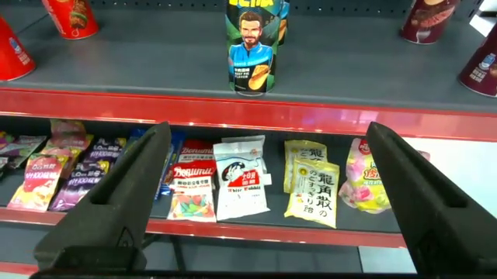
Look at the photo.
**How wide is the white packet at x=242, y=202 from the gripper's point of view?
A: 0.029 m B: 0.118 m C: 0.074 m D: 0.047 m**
B

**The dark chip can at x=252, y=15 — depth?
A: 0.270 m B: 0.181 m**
A

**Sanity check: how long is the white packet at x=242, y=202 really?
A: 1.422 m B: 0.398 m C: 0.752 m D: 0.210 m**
D

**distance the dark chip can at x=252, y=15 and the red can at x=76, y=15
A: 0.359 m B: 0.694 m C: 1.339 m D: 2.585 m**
A

